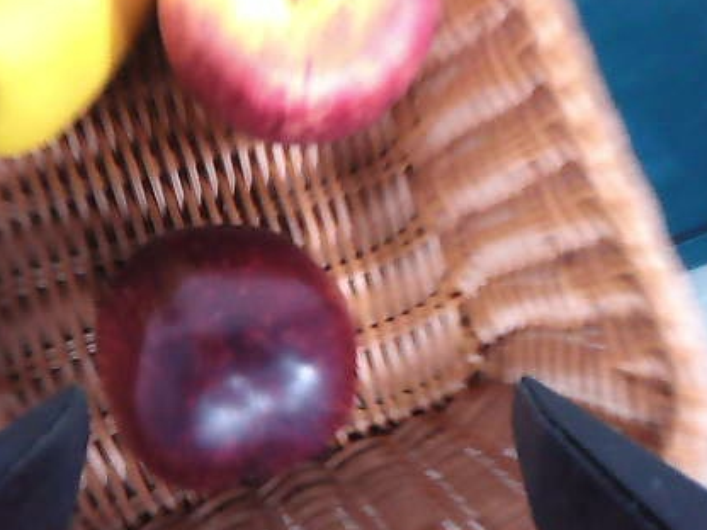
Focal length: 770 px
Query: Swinging the camera right or left: which one points it more away from the plum?
Result: Right.
Query: Would the plum survive a crop that discards the left half of the image?
Result: No.
